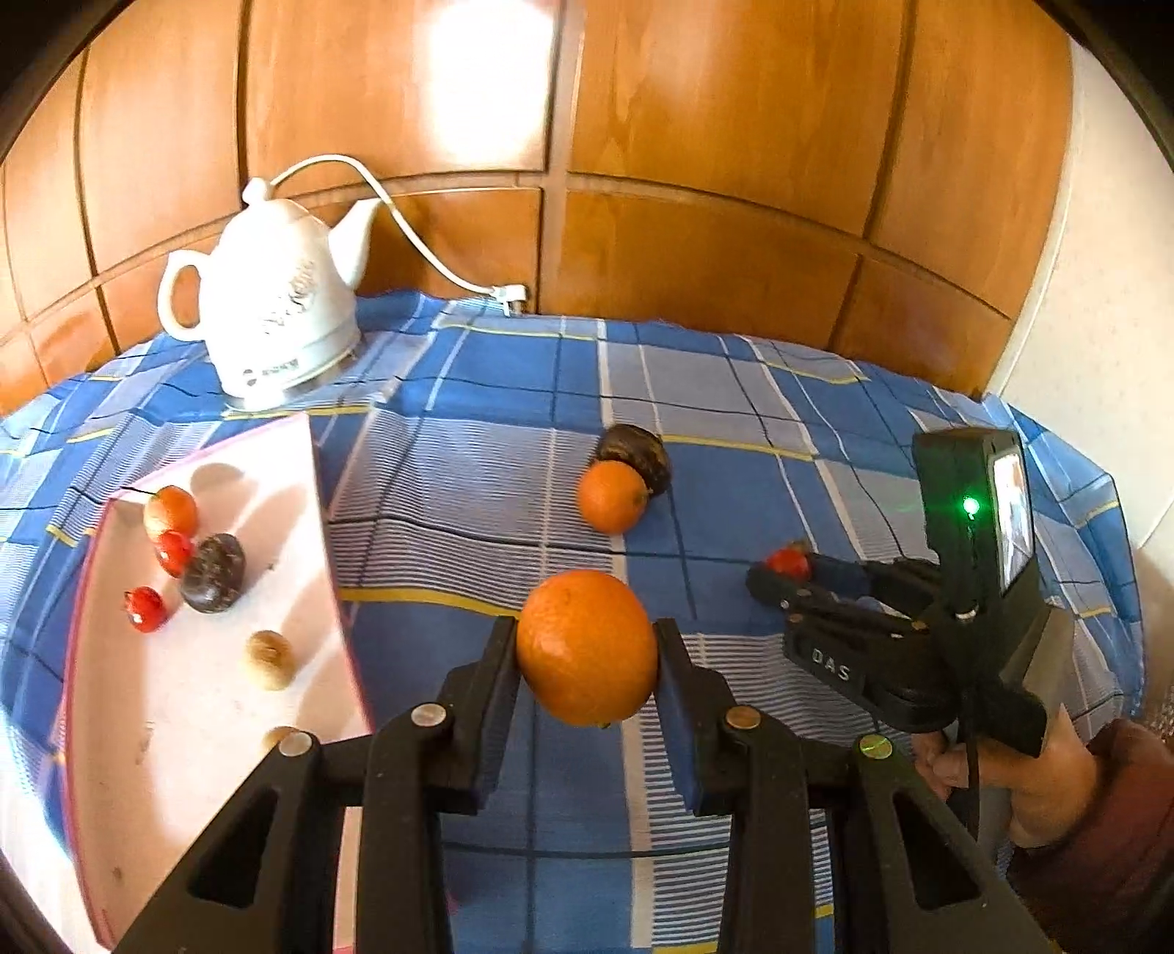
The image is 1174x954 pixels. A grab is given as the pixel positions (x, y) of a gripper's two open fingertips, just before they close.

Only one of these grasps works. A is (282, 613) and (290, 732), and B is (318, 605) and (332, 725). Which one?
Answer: A

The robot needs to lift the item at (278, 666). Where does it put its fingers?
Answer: [[248, 706], [310, 633]]

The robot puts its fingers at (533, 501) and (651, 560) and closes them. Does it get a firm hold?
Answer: No

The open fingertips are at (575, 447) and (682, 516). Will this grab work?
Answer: Yes

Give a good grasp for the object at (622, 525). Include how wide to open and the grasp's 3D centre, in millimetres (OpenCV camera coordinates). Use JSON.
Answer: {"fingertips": [[562, 480], [685, 505]], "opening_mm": 72, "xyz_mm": [23, -11, 258]}

